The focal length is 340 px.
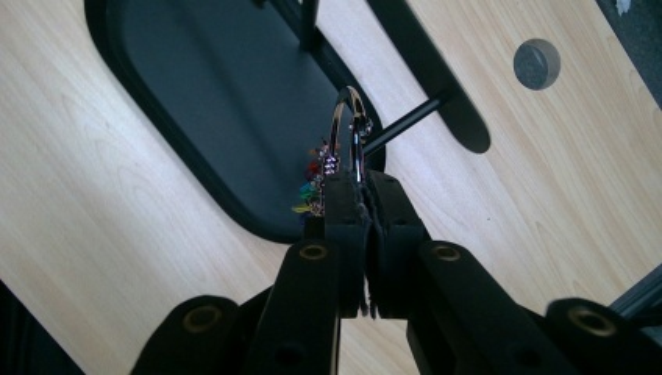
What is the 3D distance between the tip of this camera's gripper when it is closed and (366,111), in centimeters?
21.7

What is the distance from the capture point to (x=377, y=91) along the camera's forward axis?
316mm

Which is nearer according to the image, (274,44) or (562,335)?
(562,335)

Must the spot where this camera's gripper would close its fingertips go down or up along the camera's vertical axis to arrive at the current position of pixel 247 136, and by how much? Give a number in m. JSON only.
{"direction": "up", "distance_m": 0.052}

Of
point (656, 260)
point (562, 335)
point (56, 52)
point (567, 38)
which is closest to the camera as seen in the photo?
point (562, 335)

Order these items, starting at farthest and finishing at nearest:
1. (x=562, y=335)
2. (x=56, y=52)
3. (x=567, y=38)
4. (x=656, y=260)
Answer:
(x=656, y=260) → (x=567, y=38) → (x=56, y=52) → (x=562, y=335)

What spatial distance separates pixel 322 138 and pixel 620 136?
0.304 metres

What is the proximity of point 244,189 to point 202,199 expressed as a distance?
0.040 metres

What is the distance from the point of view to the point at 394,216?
0.271 feet

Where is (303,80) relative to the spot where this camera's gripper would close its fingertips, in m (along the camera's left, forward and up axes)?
(0.033, 0.196, 0.103)

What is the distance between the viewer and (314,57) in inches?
12.11

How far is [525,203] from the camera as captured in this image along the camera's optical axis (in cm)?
33.8

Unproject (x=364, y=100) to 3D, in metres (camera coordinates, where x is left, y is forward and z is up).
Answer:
(-0.032, 0.314, 0.080)

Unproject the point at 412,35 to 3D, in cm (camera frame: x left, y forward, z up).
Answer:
(-3.0, 12.1, 5.4)

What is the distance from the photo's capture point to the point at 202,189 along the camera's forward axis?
0.308 m

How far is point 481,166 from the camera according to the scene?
13.05 inches

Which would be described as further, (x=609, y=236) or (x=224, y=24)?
(x=609, y=236)

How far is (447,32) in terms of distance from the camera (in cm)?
32.0

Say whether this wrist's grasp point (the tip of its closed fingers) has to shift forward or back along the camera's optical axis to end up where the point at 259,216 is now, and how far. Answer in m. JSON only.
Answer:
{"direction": "forward", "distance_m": 0.199}

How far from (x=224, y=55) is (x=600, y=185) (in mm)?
390

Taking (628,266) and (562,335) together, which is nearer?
(562,335)

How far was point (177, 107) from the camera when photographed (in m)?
0.299

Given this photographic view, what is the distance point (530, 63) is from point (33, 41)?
45.3 centimetres

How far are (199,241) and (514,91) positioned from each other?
333 mm

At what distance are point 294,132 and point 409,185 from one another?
0.120 meters

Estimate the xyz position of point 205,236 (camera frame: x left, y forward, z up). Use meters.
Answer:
(0.115, 0.311, -0.045)

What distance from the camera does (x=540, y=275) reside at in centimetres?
34.4
